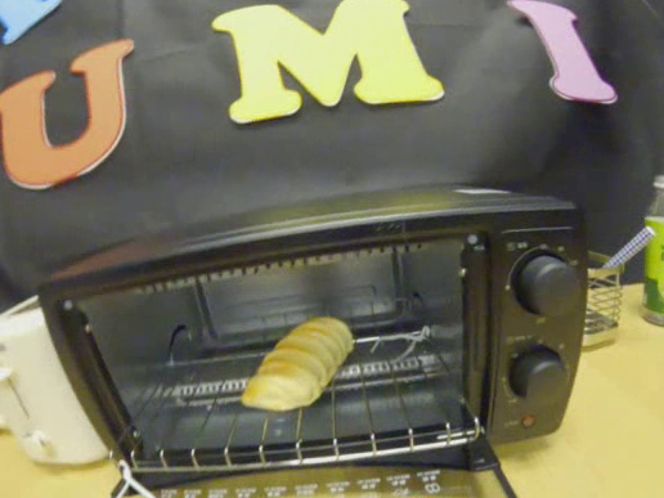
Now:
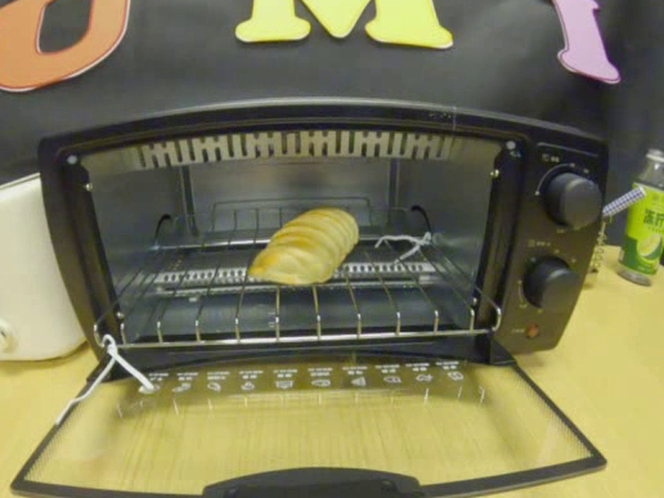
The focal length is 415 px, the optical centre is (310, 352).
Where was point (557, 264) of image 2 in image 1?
[543, 355]
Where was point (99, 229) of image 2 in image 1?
[106, 364]
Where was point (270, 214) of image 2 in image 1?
[283, 309]
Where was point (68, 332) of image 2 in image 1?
[102, 439]
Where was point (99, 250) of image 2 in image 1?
[109, 384]
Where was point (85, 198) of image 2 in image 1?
[88, 340]
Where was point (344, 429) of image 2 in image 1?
out of view
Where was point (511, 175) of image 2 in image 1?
[480, 271]
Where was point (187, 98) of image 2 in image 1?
[197, 188]
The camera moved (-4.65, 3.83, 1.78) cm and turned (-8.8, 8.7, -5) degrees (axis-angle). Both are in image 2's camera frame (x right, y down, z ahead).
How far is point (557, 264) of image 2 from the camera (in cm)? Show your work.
Match in image 1: (543, 355)
Lens distortion: too large to triangulate
Estimated depth ≈ 21.1 cm
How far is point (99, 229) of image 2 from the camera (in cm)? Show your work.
Match in image 1: (106, 364)
Lens distortion: too large to triangulate
Estimated depth ≈ 19.6 cm
